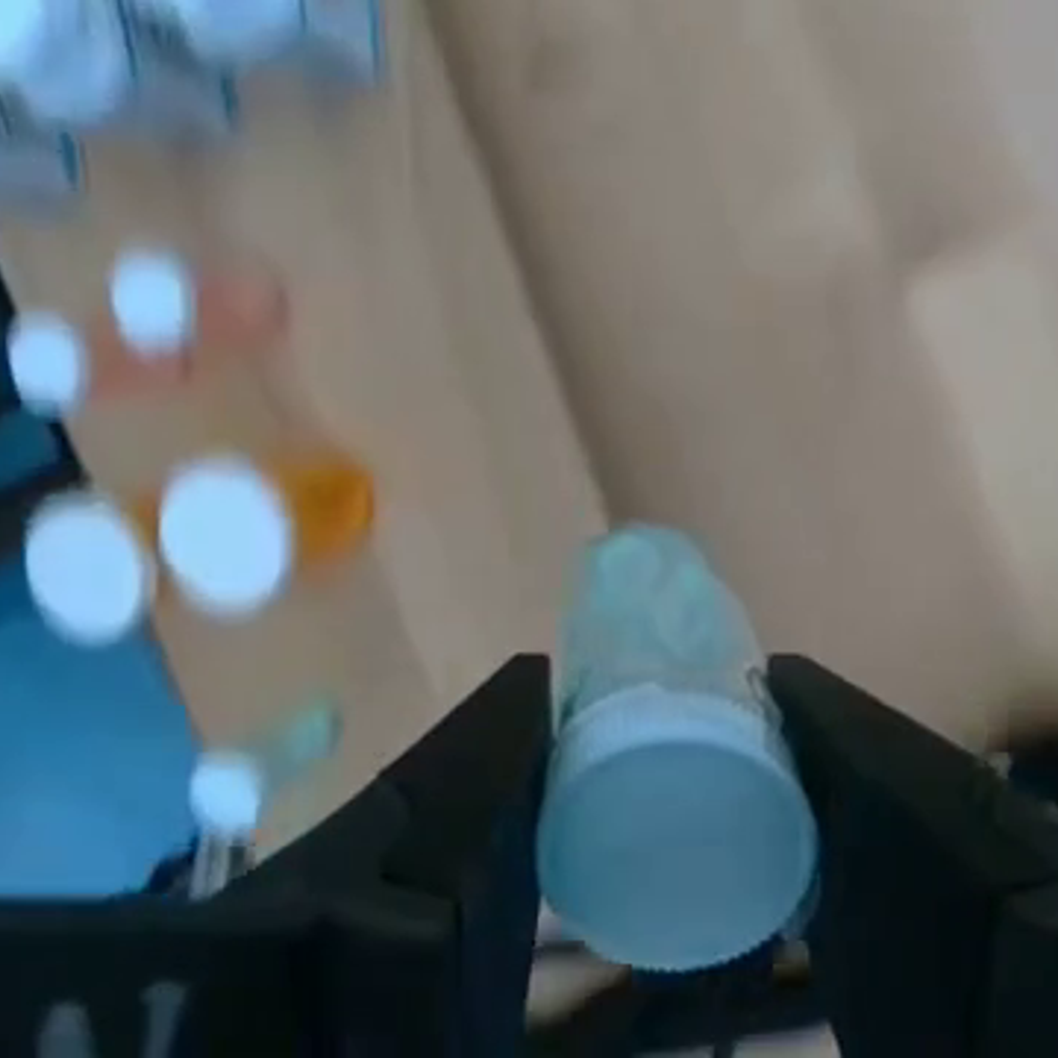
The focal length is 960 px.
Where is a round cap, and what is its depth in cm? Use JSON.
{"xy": [680, 839], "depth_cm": 8.2}
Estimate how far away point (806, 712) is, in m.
0.09
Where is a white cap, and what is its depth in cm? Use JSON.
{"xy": [227, 533], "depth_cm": 29.7}
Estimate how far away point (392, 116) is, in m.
0.32
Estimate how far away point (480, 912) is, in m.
0.06
